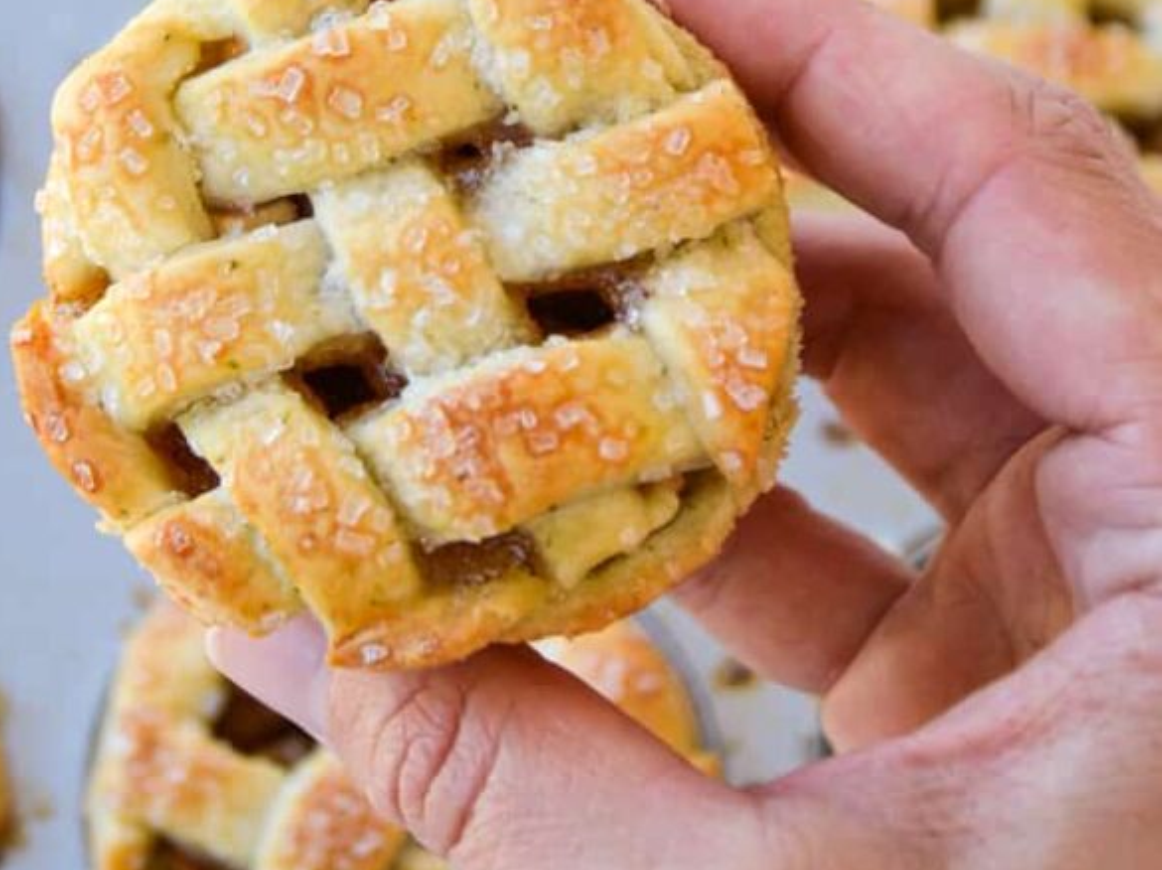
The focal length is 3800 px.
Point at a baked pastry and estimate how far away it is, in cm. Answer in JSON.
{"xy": [408, 279], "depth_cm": 34.4}
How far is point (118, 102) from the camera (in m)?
0.349
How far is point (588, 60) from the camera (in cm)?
35.1
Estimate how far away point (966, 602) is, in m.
0.410
